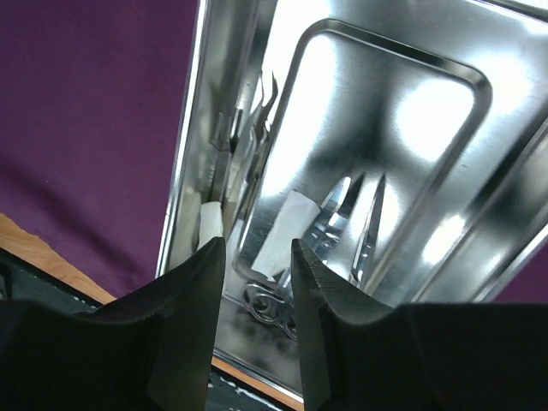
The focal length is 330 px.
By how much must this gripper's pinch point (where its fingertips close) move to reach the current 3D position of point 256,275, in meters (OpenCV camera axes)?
(-0.004, 0.031, 0.086)

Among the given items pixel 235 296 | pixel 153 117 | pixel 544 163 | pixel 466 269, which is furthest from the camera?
pixel 235 296

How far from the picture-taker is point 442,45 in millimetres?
145

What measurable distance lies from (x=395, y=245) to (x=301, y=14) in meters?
0.133

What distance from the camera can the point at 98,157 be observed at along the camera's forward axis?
0.781ft

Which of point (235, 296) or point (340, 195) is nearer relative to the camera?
point (340, 195)

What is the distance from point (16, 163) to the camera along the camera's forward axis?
267 millimetres

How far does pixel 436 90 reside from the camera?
15.3 centimetres

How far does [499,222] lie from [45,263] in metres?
0.378

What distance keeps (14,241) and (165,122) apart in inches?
9.54

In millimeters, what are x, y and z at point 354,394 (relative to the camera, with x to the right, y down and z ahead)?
(13, 30, 51)

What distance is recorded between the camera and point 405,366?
0.033 meters

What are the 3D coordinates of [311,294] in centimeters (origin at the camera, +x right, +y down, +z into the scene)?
(1.0, 2.3, 8.6)

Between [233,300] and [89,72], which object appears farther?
[233,300]

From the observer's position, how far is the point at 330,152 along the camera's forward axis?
0.597ft

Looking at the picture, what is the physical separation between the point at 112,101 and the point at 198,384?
18.7 centimetres

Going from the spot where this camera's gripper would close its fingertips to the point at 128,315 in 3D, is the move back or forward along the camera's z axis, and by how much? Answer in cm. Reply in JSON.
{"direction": "back", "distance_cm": 8.3}

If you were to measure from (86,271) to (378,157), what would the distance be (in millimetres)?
247

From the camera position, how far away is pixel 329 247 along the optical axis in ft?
0.674

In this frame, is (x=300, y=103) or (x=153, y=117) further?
(x=153, y=117)

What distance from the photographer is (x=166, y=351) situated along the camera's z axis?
2.61 inches

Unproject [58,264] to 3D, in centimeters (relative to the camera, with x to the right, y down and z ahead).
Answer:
(-20.7, 5.9, 32.0)

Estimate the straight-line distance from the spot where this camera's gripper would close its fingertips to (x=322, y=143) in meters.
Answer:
0.070

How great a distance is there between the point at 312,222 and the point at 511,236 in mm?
104

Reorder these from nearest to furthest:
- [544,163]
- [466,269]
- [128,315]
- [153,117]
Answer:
1. [128,315]
2. [544,163]
3. [466,269]
4. [153,117]

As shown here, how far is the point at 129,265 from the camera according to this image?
0.270m

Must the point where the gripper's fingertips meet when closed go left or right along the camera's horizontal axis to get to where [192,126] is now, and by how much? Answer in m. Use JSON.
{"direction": "left", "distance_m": 0.031}
